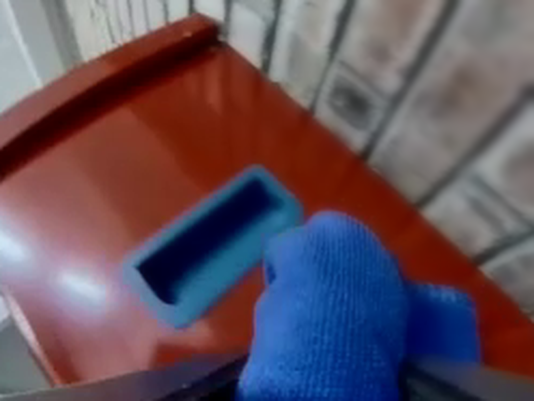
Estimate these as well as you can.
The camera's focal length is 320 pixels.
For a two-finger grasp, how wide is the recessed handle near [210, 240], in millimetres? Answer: About 36 mm across.
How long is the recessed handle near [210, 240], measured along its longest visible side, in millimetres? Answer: It comes to about 80 mm.
